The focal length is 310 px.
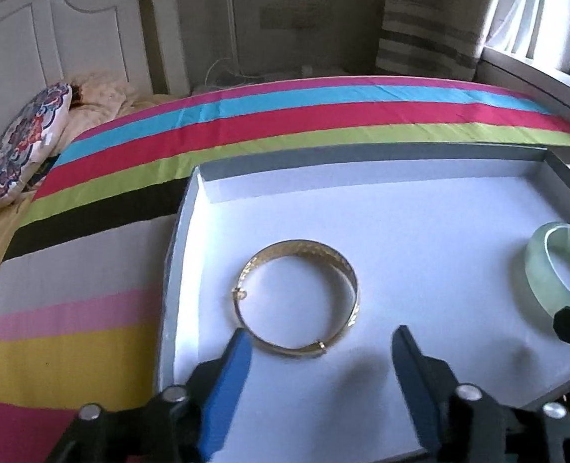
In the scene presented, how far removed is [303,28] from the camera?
2.849ft

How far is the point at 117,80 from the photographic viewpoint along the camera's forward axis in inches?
32.47

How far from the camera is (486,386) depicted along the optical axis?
10.1 cm

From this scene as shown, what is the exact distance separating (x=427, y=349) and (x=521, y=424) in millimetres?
67

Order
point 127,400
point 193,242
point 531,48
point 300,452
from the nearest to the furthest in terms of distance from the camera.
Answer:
point 300,452, point 127,400, point 193,242, point 531,48

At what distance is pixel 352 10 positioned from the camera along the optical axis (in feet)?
2.750

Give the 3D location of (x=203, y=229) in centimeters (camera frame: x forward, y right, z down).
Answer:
(18.2, -4.9, -0.2)

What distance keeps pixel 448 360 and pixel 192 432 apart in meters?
0.110

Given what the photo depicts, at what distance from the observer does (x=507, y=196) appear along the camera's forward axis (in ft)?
0.626

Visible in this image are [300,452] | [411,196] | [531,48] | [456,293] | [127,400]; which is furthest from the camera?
[531,48]

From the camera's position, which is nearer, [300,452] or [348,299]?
[300,452]

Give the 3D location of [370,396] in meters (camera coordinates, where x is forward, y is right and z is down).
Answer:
(0.108, 0.033, 0.067)

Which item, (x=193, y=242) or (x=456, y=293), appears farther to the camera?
(x=193, y=242)

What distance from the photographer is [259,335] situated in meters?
0.134

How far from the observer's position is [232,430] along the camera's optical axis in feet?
0.339

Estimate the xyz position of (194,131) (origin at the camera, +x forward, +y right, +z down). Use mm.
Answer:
(304, -97, -105)

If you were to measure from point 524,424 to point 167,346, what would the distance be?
0.123 m

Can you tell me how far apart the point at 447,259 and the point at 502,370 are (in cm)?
7.0

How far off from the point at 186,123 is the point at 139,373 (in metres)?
0.277

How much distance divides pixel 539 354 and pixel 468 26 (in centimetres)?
70.3

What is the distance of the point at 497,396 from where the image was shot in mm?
97

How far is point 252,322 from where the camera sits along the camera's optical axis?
138 millimetres

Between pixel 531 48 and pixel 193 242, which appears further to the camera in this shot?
pixel 531 48
